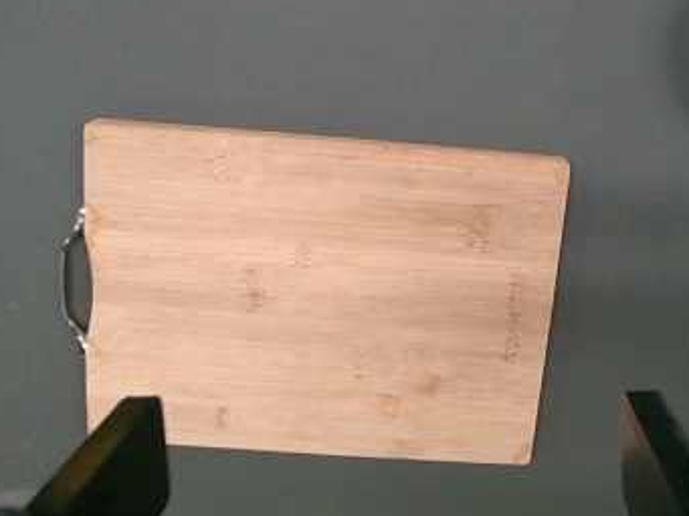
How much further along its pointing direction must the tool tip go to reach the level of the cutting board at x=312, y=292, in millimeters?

389 mm

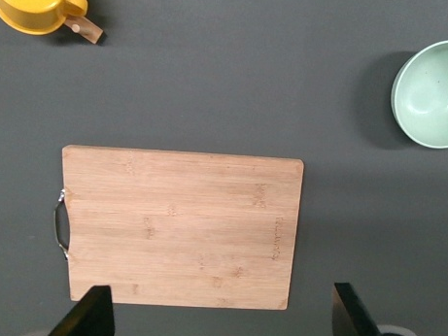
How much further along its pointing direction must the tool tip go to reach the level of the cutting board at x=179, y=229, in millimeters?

379 mm

